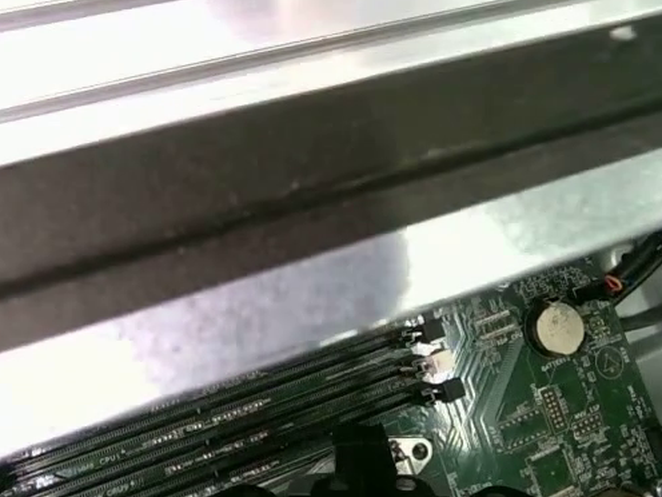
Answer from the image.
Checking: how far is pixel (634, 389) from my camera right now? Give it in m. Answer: 0.207 metres
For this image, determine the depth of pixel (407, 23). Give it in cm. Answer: 23.4 centimetres
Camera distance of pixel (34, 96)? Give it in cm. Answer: 20.1 centimetres
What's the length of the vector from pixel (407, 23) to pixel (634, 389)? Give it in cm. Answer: 17.9 centimetres
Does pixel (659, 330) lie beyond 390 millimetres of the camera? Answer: no
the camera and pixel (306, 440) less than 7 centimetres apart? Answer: no
